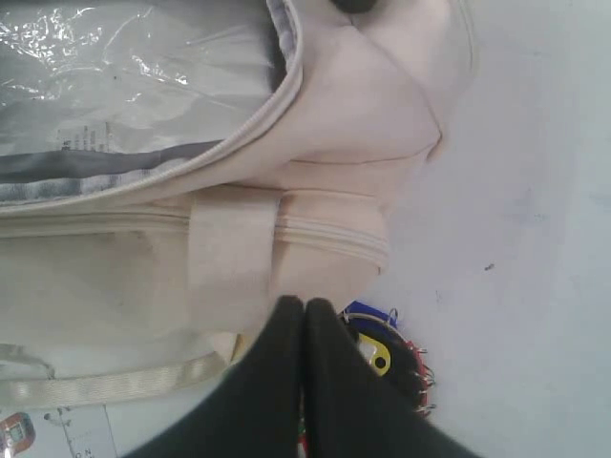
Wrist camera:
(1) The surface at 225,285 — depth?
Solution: Roughly 22.0cm
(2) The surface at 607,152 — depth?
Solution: Roughly 36.3cm
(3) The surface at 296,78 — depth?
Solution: Roughly 18.4cm
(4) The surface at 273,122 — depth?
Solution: Roughly 18.2cm
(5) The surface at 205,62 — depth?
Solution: Roughly 32.2cm
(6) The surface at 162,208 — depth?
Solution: Roughly 22.1cm
